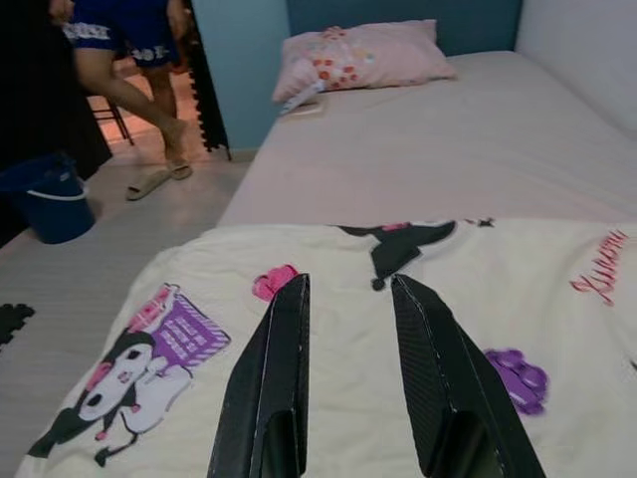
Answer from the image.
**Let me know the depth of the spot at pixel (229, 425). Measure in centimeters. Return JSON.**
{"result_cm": 6.7}

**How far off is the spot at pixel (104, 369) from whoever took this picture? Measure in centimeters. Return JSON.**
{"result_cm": 51.6}

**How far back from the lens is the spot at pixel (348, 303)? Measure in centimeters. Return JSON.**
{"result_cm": 53.0}

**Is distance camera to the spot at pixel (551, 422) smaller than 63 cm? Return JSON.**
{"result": true}

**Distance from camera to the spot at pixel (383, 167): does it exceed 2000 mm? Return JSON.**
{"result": false}

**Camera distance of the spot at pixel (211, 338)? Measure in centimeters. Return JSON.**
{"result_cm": 51.2}

